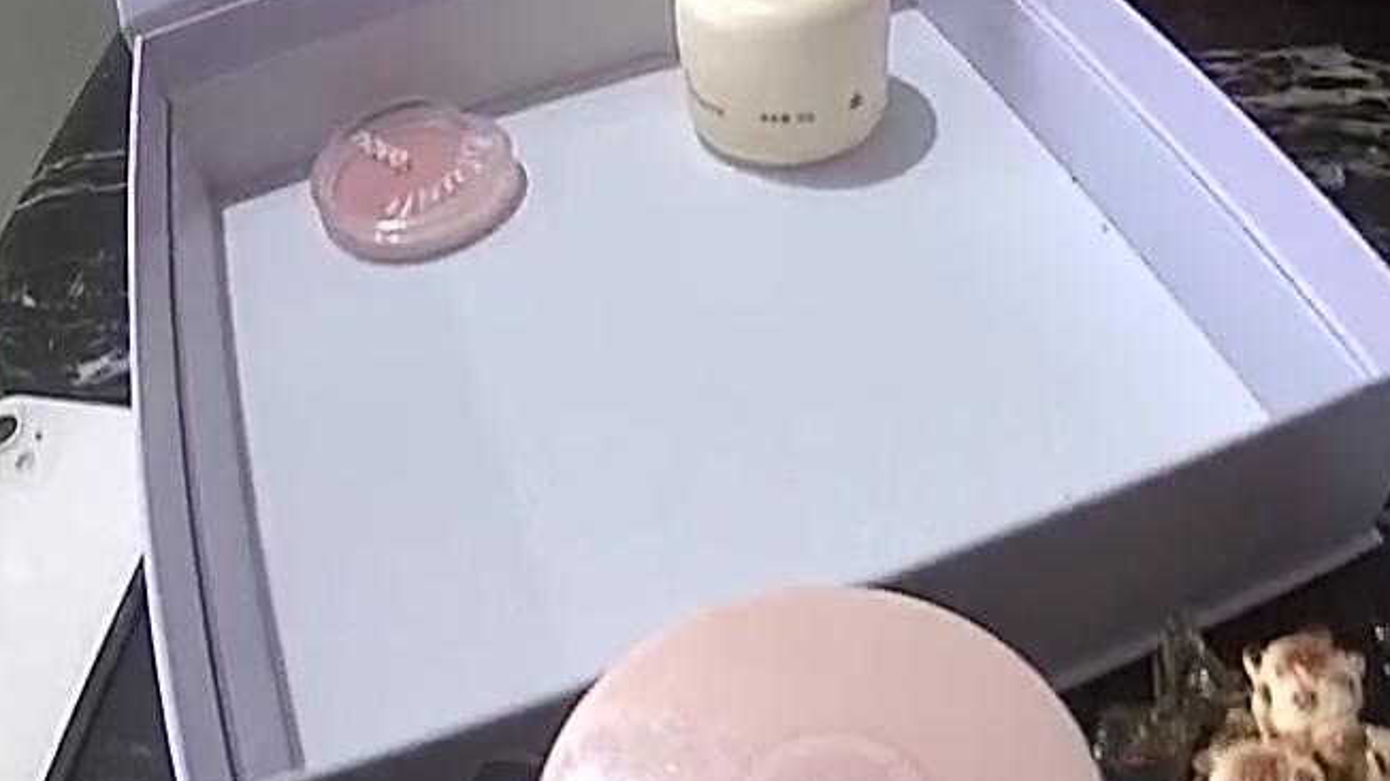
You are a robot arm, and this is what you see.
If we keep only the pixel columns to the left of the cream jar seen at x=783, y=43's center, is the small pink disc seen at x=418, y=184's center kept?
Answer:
Yes
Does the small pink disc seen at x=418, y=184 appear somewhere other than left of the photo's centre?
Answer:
No
